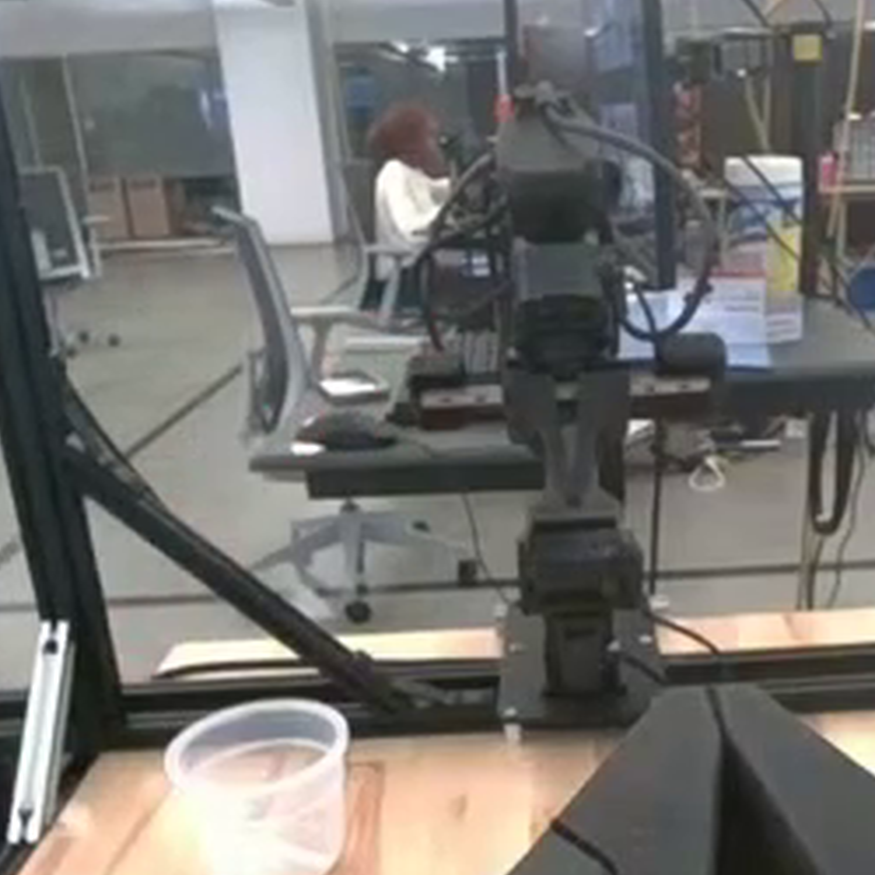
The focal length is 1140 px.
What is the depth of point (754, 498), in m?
3.535
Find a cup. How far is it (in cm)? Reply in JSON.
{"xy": [253, 761], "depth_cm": 70.7}
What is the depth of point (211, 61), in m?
4.048
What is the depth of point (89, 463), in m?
0.751
